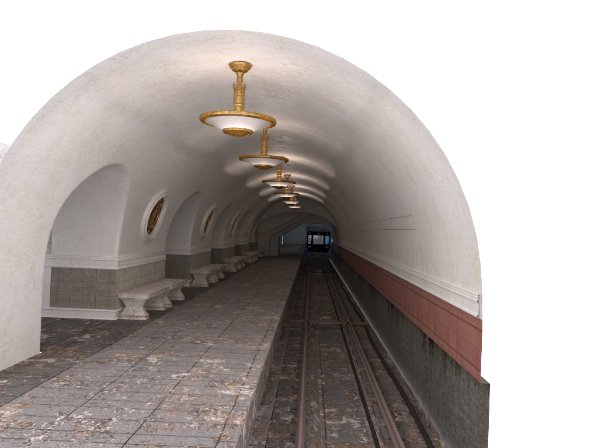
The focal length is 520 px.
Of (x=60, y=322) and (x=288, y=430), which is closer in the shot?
(x=288, y=430)

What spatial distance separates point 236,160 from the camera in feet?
47.3

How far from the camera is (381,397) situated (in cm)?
838

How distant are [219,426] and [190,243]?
1161 centimetres

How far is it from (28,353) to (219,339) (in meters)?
2.82

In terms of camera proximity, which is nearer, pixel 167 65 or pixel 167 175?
pixel 167 65

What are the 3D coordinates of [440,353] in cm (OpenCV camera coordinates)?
(208, 190, 760)

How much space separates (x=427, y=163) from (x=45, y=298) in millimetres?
7764

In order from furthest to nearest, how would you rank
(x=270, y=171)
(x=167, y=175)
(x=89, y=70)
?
(x=270, y=171)
(x=167, y=175)
(x=89, y=70)

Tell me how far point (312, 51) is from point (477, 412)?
14.7 ft

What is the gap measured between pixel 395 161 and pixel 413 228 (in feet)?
4.88

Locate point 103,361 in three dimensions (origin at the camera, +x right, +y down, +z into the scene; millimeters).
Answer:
(-2628, 1845, 6946)

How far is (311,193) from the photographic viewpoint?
27.7 meters

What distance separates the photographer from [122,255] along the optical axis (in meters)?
10.2

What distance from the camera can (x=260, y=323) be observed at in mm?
10170

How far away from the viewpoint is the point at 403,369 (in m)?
10.4

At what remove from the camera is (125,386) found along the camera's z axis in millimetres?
5906

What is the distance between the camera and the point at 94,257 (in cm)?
1000

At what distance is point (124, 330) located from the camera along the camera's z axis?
29.6ft

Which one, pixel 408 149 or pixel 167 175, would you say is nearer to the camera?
pixel 408 149

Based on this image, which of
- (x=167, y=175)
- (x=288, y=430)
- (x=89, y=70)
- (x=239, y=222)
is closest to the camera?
(x=89, y=70)

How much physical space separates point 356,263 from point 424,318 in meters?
12.6

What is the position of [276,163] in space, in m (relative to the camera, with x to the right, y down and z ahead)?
(-0.45, -1.22, 10.32)
